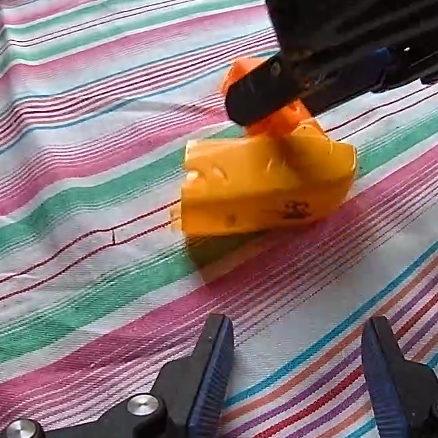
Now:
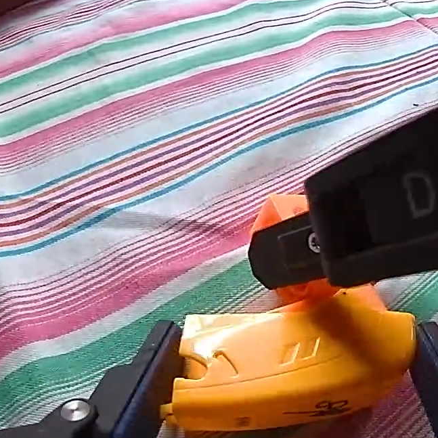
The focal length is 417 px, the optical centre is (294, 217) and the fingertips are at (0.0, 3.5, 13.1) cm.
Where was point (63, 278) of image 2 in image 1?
[92, 142]
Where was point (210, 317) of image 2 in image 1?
[206, 143]
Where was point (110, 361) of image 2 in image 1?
[130, 191]
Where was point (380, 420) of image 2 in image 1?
[334, 229]
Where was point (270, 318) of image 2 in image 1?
[249, 141]
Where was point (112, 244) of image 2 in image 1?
[130, 120]
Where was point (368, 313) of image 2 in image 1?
[321, 142]
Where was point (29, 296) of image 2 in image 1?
[64, 152]
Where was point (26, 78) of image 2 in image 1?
[49, 22]
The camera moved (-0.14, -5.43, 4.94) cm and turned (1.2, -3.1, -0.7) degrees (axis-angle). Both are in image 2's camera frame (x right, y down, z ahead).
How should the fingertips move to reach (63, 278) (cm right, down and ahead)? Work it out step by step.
Match in image 1: (92, 142)
Lens distortion: too large to triangulate
Estimated depth ≈ 13.1 cm
Right of the camera ≈ -8.2 cm
Down from the camera ≈ 2.2 cm
From the fingertips = (right, down, depth) - fingertips = (-8.2, 2.2, 13.1) - (0.0, 3.5, 13.1) = (-8.2, -1.3, 0.0) cm
Between the fingers? no
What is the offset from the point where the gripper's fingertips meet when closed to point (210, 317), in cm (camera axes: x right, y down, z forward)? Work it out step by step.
Match in image 1: (206, 143)
Lens distortion: small
Without the rotation = (206, 143) rotated by (-1.2, 3.1, 0.7) degrees = (230, 152)
Disparity in y = 152 - 317 = -165 px
Pixels from centre = 152 - 217 = -65 px
Depth = (focal length · move down - pixels from centre · move ahead) / disparity = (417 · (-5.43) - (-65) · 4.94) / (-165) = (-2264.31 - (-321.1)) / (-165) = -1943.21 / (-165) = 11.8 cm
Right of the camera = (x - centre x) · depth / focal length = (210 - 294) · 11.8 / 417 = -2.4 cm
Down from the camera = (y - centre y) · depth / focal length = (317 - 217) · 11.8 / 417 = 2.8 cm
From the fingertips = (right, down, depth) - fingertips = (-2.4, 2.8, 11.8) - (0.0, 3.5, 13.1) = (-2.4, -0.7, -1.3) cm
Between the fingers? maybe
